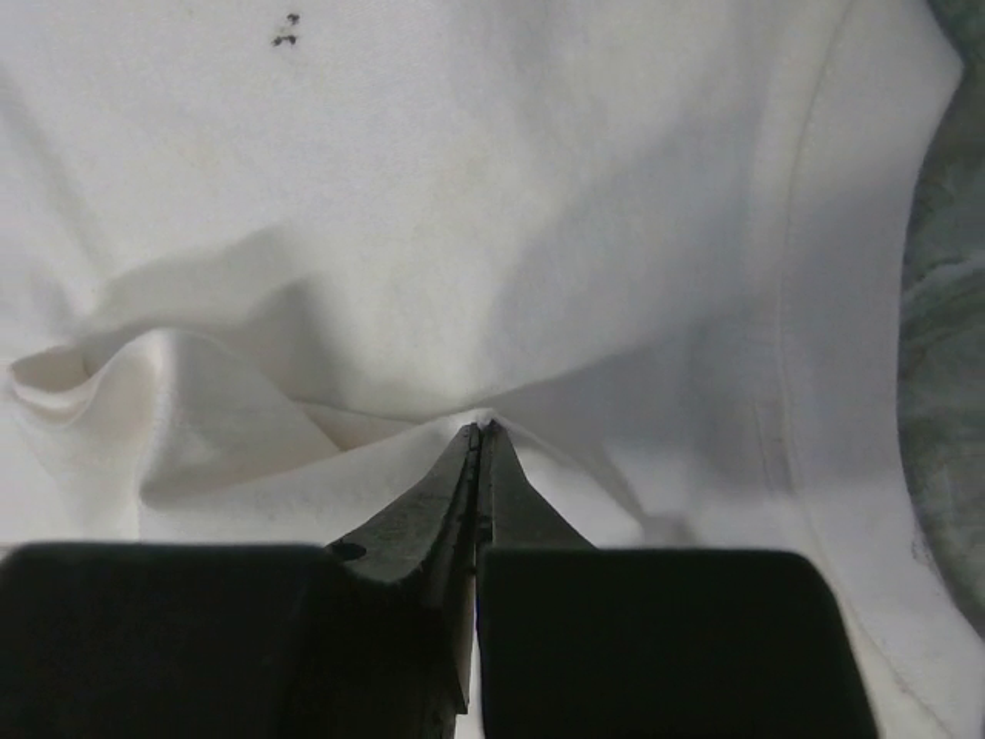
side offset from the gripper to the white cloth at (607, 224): 0.028 meters right
